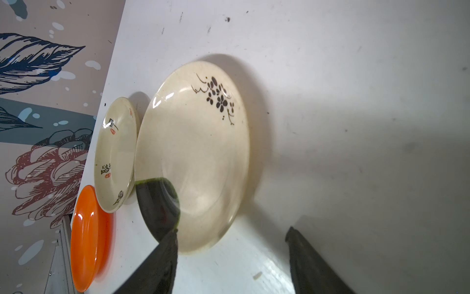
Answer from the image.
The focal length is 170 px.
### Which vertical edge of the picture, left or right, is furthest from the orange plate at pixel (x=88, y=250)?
right

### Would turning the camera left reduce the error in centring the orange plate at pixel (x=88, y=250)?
yes

